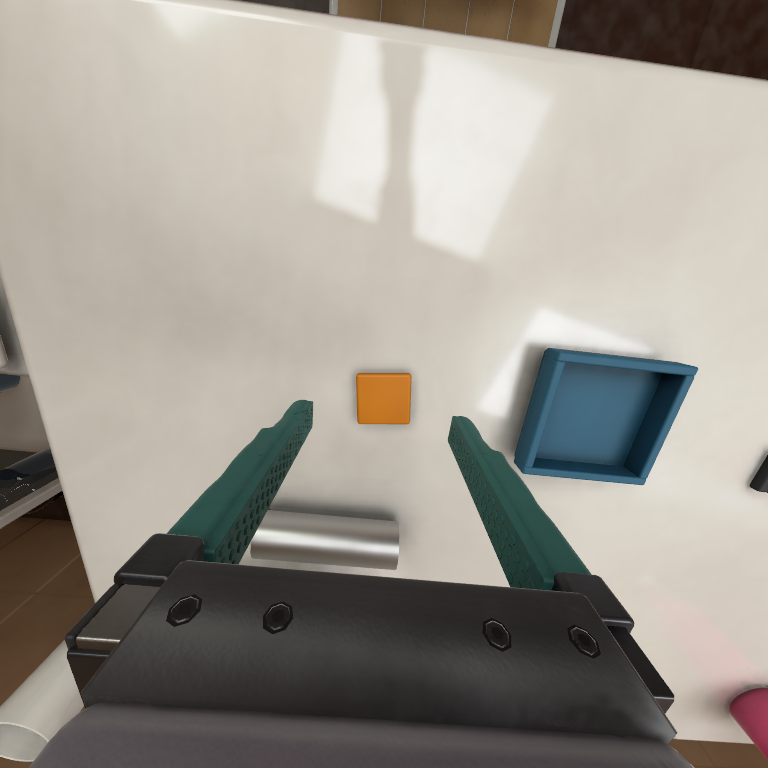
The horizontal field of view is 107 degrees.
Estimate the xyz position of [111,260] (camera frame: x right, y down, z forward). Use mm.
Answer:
(-221, -100, 228)

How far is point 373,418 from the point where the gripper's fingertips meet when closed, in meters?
0.097

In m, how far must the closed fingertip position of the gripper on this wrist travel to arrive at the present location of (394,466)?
0.137

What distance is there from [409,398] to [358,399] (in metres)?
0.047

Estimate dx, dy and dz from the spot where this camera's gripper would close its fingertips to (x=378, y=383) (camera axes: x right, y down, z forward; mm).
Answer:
(-4, -22, 85)

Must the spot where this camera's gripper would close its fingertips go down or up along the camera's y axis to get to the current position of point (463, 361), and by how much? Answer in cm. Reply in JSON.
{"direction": "up", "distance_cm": 4.2}

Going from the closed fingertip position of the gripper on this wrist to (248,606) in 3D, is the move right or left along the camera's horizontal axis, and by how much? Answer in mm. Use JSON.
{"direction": "left", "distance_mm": 22}

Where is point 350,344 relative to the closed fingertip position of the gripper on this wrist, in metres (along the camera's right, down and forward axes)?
(-0.028, -0.057, 0.082)

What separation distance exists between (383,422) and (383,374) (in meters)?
0.046

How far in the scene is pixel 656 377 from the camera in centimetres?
24.9

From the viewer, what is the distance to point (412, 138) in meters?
0.203

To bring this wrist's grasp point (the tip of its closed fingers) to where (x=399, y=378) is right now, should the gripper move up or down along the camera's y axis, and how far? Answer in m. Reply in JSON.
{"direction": "up", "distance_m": 0.027}

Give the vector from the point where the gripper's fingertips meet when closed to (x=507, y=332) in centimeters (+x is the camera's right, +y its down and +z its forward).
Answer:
(10.9, -6.7, 7.9)

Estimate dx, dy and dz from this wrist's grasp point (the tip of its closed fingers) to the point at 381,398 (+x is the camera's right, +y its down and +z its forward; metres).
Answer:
(-0.001, -0.009, 0.090)

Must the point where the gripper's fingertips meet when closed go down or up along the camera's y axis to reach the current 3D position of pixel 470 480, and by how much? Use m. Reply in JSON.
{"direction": "down", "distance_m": 0.021}

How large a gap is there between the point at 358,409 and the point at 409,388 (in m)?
0.051

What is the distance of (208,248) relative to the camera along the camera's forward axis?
8.87 inches

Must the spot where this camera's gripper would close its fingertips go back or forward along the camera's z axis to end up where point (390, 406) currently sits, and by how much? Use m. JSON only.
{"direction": "forward", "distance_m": 0.092}

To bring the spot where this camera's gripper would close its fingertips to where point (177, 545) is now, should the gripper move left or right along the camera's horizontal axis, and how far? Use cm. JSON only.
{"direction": "left", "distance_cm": 4.6}

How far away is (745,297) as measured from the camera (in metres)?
0.237
